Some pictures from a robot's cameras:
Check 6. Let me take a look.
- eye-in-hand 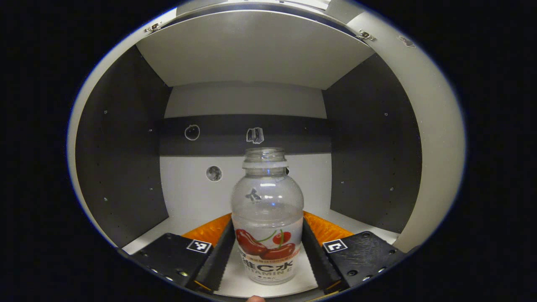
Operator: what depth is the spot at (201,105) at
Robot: about 29.5 cm
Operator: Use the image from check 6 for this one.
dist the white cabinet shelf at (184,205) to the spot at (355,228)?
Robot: about 41.2 cm
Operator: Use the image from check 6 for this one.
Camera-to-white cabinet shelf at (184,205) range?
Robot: about 26.7 cm
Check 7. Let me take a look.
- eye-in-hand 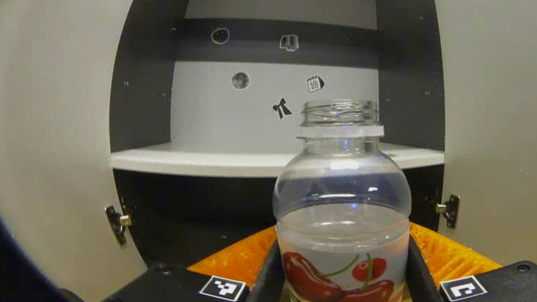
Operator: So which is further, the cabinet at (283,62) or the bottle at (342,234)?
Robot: the cabinet
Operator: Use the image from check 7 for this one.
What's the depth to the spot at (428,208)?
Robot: about 34.3 cm
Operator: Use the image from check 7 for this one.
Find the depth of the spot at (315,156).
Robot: about 10.6 cm
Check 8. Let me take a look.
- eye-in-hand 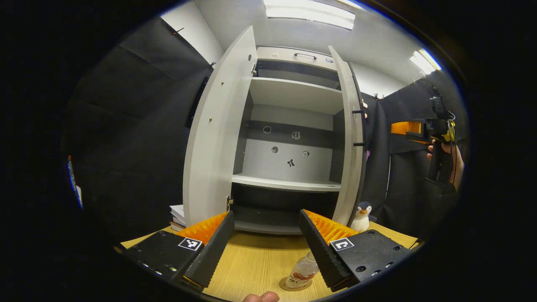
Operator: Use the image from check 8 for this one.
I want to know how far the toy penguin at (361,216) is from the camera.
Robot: about 51.8 cm
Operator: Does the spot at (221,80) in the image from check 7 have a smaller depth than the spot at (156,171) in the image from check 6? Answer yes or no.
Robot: no
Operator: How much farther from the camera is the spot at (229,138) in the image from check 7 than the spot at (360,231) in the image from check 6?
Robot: 36.0 cm
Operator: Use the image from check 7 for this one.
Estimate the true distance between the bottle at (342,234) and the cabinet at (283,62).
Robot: about 50.4 cm
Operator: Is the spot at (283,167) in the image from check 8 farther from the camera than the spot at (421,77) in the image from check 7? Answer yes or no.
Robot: yes
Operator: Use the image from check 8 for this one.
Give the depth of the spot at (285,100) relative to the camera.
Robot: about 64.5 cm
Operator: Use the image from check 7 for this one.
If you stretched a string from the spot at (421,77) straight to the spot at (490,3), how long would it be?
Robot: about 20.2 cm
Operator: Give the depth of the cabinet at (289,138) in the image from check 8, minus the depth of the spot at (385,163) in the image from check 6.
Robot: 53.3 cm
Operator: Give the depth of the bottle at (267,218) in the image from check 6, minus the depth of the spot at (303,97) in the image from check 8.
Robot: -51.0 cm
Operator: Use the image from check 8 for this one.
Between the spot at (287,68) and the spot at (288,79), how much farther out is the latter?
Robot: about 8.8 cm
